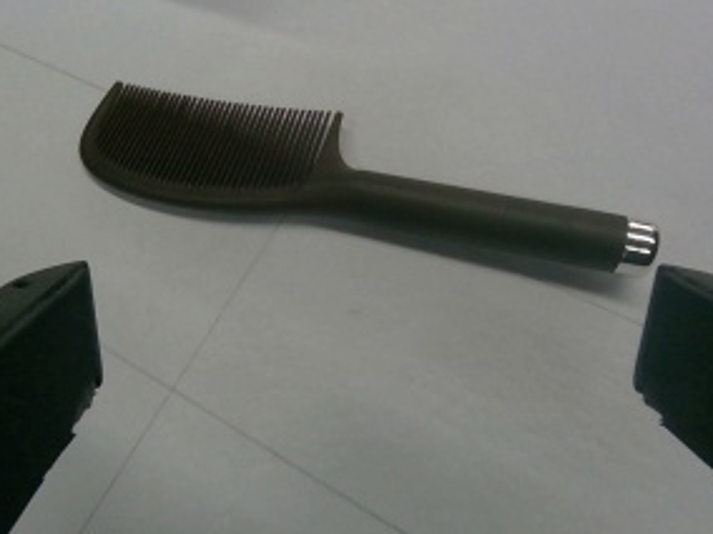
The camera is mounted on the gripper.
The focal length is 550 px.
How far apart are pixel x=51, y=485 and the comb at x=350, y=179 in real space, point to point? Answer in a sentence. Taking depth into account, pixel x=51, y=485 and the comb at x=350, y=179 are 143 mm apart.
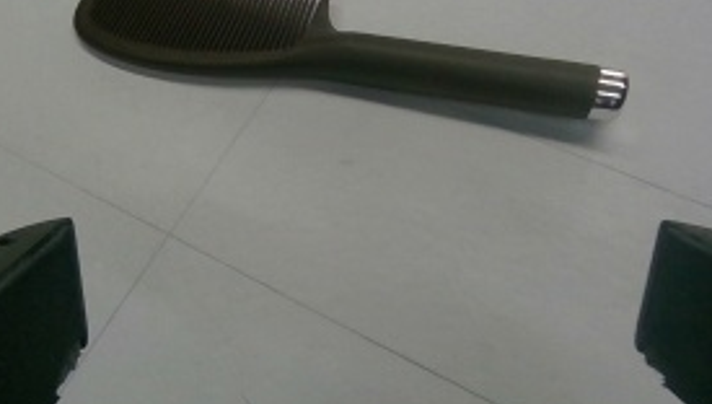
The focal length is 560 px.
How far apart are the small silvery cap at x=612, y=89 and pixel x=91, y=148 in real space, point to point? Answer in a sentence. Taking depth into account, the small silvery cap at x=612, y=89 and pixel x=91, y=148 are 188 mm apart.
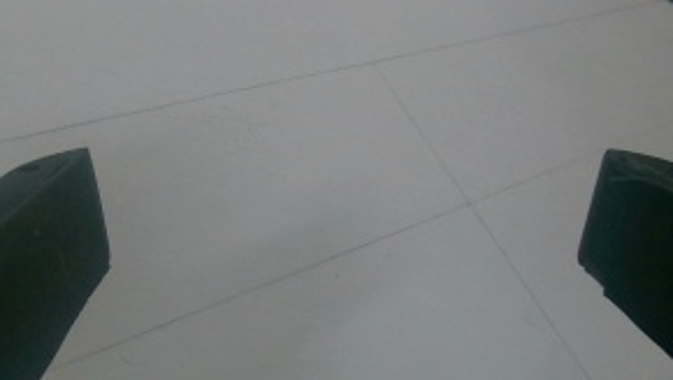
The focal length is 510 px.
How far apart are pixel x=89, y=357 and pixel x=45, y=288 in real space, point to point? Answer in a sentence. Taking depth into account, pixel x=89, y=357 and pixel x=45, y=288 are 103 mm apart.
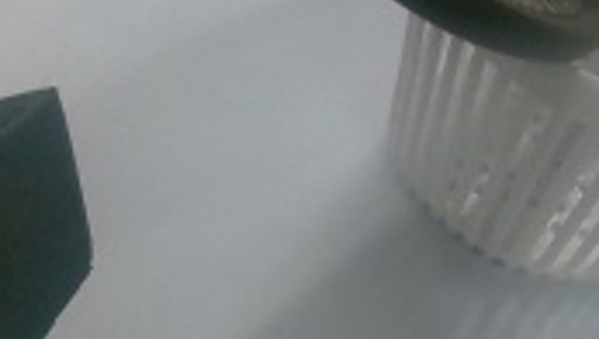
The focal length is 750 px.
How far apart are pixel x=358, y=264 and pixel x=115, y=115 in real space, point to point? Answer in a sentence. Taking depth into account, pixel x=358, y=264 and pixel x=115, y=115 are 89 mm apart.
